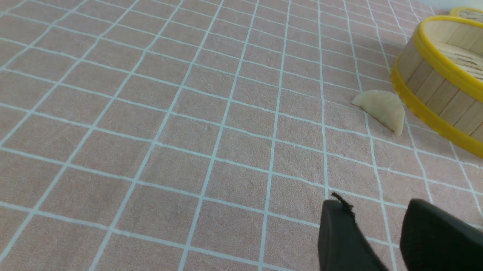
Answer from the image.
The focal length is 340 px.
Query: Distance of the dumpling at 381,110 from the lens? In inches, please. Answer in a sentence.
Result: The dumpling at 381,110 has a depth from the camera of 14.9 in.
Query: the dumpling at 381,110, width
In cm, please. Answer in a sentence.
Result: The real width of the dumpling at 381,110 is roughly 5.5 cm.
